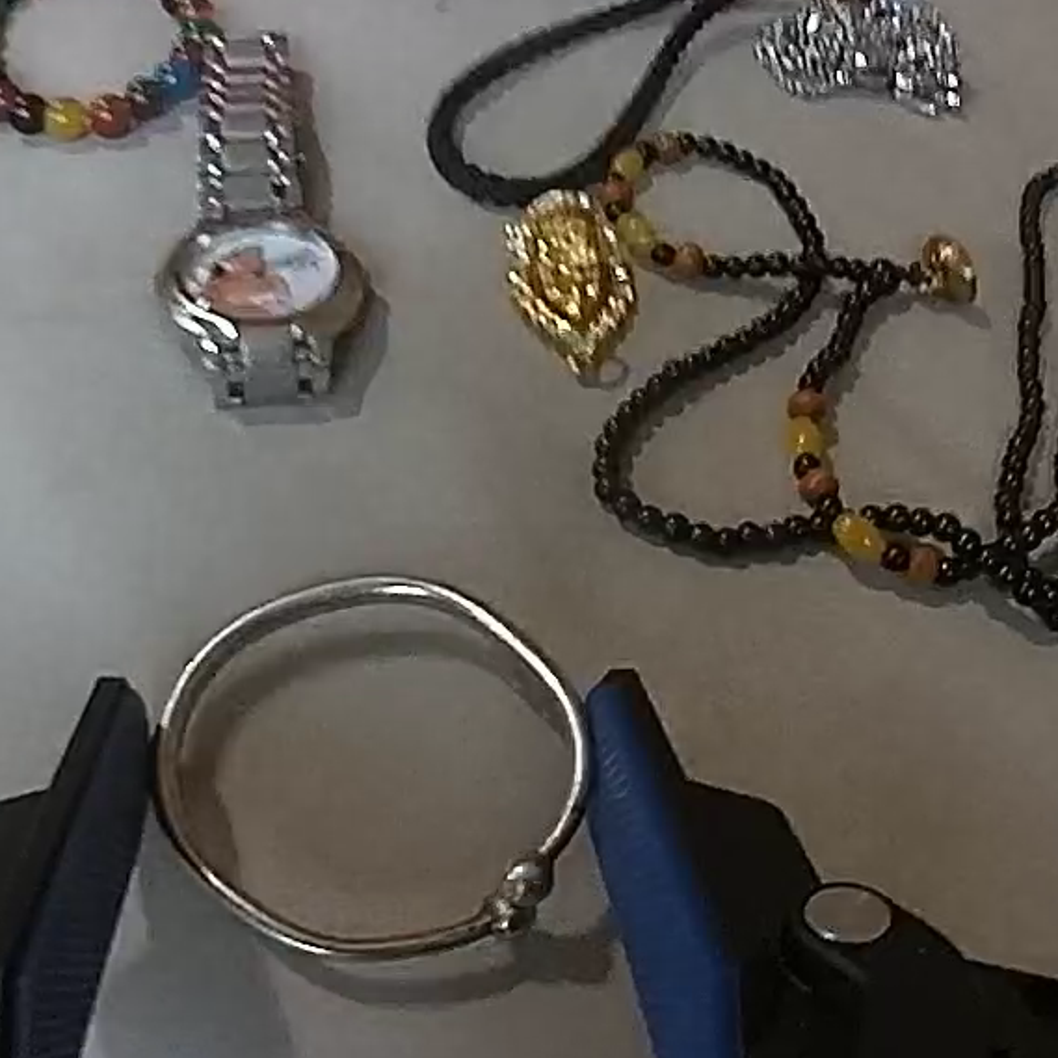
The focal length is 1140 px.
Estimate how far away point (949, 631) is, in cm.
13.6
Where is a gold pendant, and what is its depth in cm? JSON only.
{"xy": [566, 261], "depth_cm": 17.4}
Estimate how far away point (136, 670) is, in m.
0.134
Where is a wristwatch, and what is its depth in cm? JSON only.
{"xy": [266, 294], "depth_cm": 16.6}
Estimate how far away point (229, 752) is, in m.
0.128
